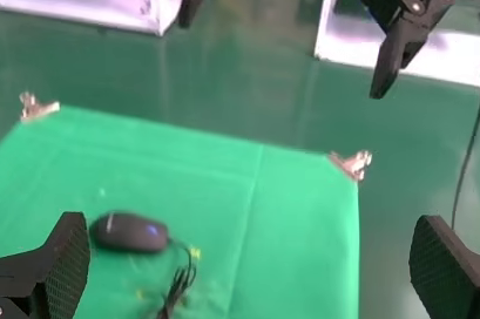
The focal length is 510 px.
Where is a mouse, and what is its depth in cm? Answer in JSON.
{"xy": [126, 232], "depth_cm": 67.8}
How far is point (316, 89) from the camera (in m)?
2.333
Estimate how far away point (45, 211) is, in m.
0.746
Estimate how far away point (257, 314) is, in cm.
63.1
